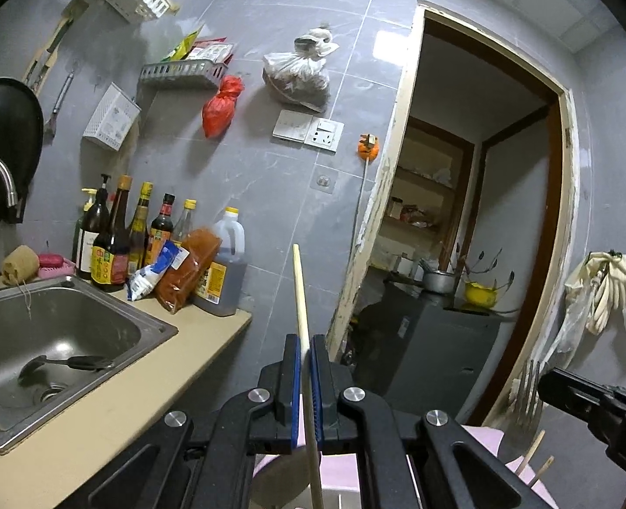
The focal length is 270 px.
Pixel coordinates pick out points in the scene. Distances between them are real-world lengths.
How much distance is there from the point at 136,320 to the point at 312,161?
54.1cm

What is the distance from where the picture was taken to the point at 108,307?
0.429 m

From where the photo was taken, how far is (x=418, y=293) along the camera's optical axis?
129.4 cm

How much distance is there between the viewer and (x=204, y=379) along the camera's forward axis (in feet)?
2.304

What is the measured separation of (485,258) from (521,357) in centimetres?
85.9

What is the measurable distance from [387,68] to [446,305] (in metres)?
0.978

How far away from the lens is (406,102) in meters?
0.644

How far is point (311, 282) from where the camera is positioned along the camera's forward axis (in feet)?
2.226

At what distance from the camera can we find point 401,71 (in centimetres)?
63.1

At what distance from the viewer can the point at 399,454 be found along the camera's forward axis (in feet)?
0.170

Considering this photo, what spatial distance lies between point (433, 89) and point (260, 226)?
6.433ft

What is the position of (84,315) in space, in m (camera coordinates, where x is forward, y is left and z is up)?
(0.424, 0.505, -0.125)

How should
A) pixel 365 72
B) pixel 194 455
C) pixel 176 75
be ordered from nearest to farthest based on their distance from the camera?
pixel 194 455 < pixel 176 75 < pixel 365 72

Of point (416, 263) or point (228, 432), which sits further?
point (416, 263)

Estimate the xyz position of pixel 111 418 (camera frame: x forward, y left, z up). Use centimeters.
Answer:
(19.3, 22.3, -17.7)

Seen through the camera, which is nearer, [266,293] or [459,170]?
[266,293]

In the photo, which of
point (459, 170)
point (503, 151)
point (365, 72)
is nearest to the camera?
point (365, 72)

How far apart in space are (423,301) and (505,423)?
62.9cm

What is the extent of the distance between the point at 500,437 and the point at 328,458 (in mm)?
397

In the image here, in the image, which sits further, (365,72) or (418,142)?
(418,142)

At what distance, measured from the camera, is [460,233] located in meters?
1.787

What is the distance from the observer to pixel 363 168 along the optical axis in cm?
65.5

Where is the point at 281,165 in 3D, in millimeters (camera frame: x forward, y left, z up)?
(660, 79, 228)
